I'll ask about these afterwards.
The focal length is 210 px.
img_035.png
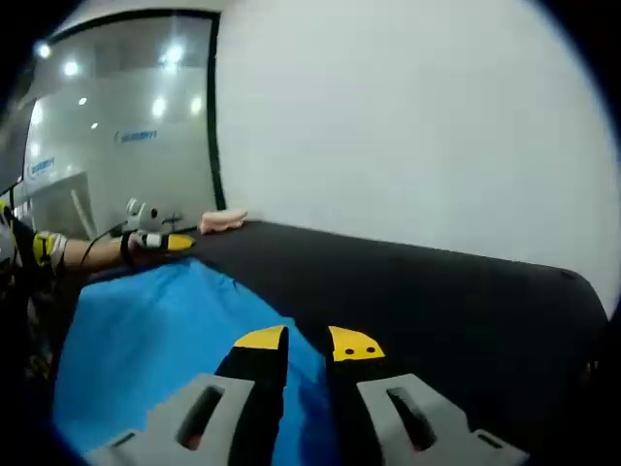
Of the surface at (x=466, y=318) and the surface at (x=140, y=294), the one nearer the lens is the surface at (x=466, y=318).
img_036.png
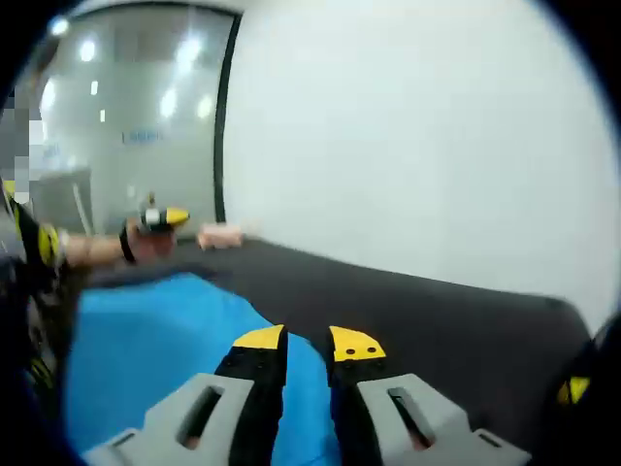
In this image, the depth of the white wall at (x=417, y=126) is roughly 33.9 cm.
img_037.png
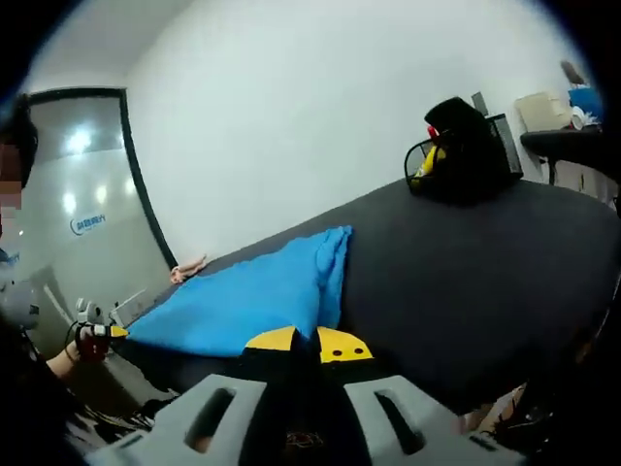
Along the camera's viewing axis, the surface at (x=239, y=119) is 71.9 cm out.
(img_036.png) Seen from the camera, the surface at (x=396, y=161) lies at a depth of 39.2 cm.
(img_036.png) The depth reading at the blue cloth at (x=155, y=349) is 17.2 cm.
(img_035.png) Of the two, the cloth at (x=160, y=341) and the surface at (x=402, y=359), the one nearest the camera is the surface at (x=402, y=359).
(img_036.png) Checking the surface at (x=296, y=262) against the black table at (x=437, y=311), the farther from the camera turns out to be the surface at (x=296, y=262).
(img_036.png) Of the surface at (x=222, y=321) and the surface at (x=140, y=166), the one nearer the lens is the surface at (x=222, y=321).
